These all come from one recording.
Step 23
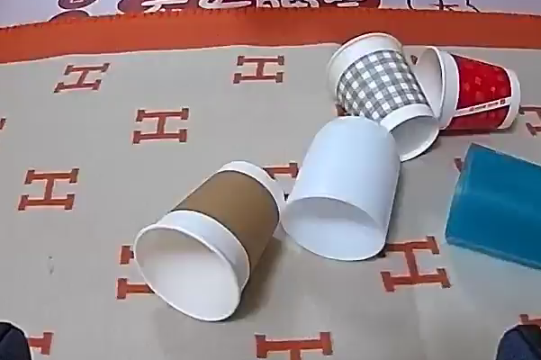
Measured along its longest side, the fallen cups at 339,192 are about 10.0 centimeters.
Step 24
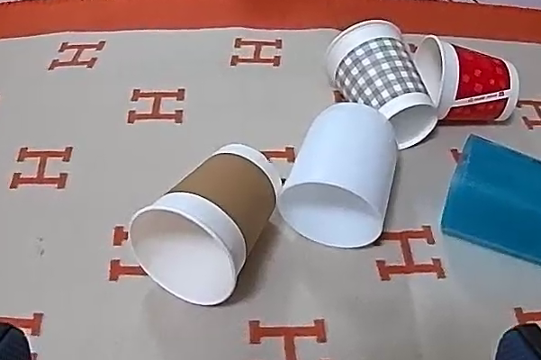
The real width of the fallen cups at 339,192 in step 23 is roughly 6.5 centimeters.
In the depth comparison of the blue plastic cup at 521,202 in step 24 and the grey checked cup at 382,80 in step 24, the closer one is the blue plastic cup.
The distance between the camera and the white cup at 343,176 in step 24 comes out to 33.2 centimeters.
